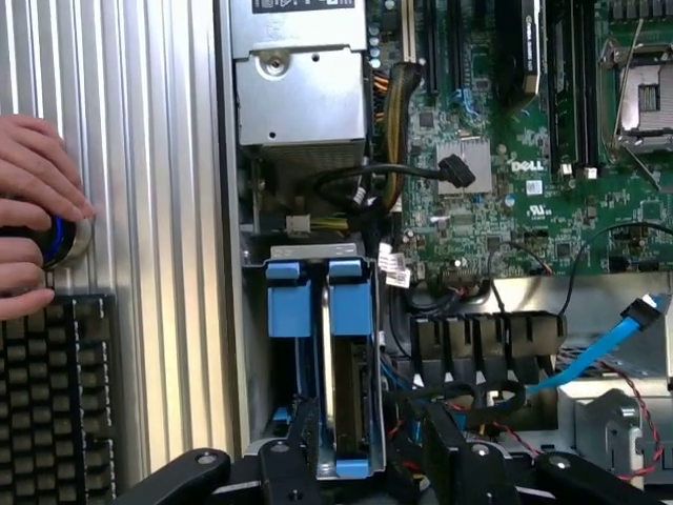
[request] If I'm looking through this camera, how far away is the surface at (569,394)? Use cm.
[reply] About 27.0 cm.
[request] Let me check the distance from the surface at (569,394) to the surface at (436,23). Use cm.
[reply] About 30.0 cm.
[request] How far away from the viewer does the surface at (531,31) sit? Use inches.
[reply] About 10.8 in.
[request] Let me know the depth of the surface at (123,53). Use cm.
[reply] About 37.8 cm.
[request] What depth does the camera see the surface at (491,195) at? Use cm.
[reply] About 34.7 cm.
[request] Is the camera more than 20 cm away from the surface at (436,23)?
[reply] Yes.
